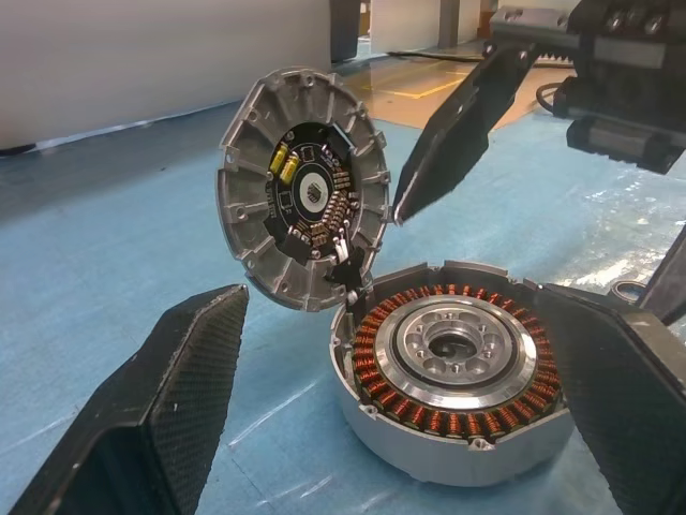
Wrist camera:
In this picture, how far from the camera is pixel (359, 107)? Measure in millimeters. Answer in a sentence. Along the camera's viewing axis, pixel (359, 107) is 177 millimetres out.
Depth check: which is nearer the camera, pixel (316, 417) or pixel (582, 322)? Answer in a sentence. Out of pixel (316, 417) and pixel (582, 322), closest to the camera is pixel (582, 322).
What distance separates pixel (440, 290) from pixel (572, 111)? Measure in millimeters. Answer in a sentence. Between pixel (440, 290) and pixel (572, 111), the distance is 89 millimetres.
